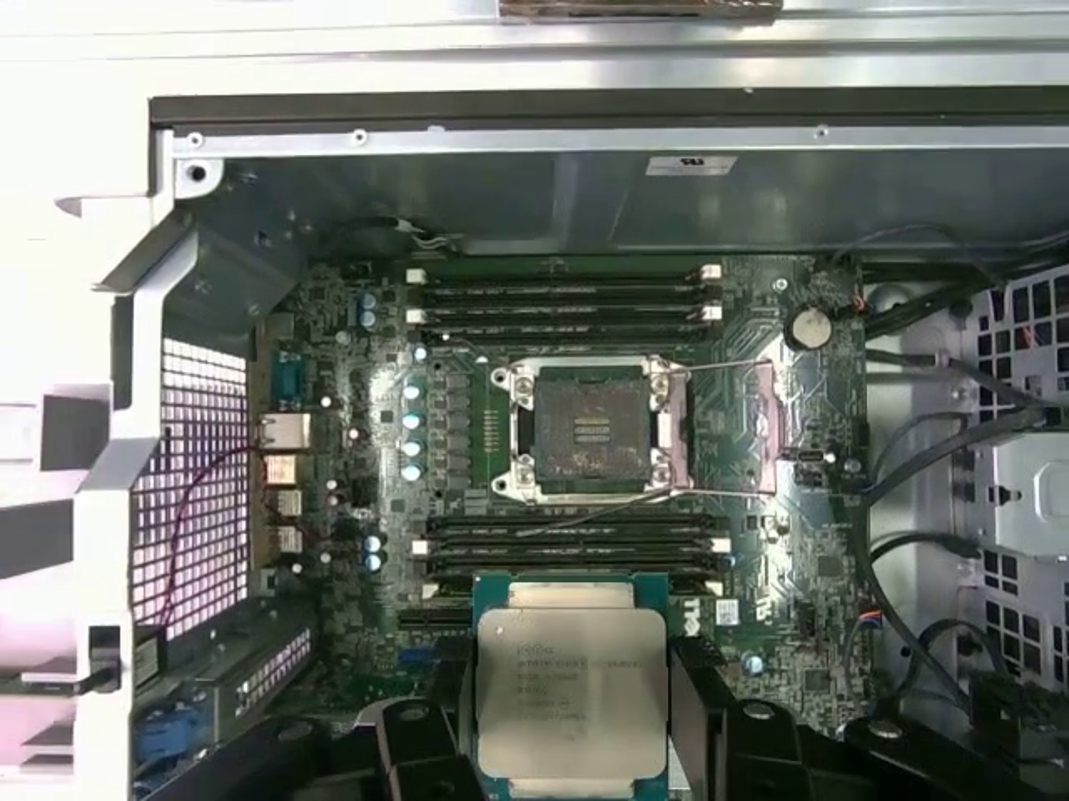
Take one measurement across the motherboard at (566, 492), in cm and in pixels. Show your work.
Physical size ≈ 28.7 cm
Edge pixels: (264, 491), (830, 494)
Apparent size = √((830 − 264)² + (494 − 491)²) = 566 px
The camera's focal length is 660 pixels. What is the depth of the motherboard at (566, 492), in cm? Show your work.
Depth = focal length × physical size ÷ apparent size = 660 × 28.7 ÷ 566 = 33.5 cm
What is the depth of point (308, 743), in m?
0.10
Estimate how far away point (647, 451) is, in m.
0.34
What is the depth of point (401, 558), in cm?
34.1
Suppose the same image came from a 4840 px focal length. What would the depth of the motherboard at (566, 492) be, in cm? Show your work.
Depth = focal length × physical size ÷ apparent size = 4840 × 28.7 ÷ 566 = 245.4 cm
